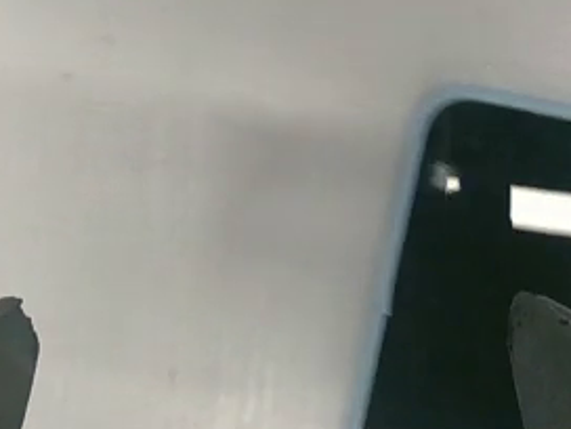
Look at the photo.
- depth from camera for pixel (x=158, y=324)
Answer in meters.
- Close to 0.259 m.
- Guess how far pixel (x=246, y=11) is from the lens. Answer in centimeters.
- Approximately 24.5 cm.
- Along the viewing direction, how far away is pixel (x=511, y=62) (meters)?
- Around 0.240 m.
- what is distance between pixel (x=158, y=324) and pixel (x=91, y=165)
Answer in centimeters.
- Looks like 5.4 cm.
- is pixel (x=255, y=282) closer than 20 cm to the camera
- no
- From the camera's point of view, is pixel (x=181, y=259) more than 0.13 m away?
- yes
